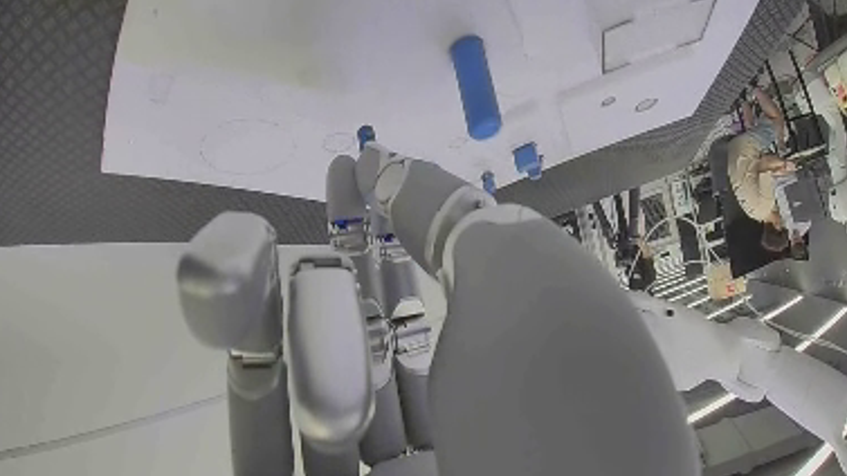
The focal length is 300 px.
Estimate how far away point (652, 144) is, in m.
0.368
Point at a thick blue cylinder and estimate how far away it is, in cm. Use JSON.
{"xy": [468, 55], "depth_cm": 12.7}
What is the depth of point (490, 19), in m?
0.127
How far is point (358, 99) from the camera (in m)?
0.159
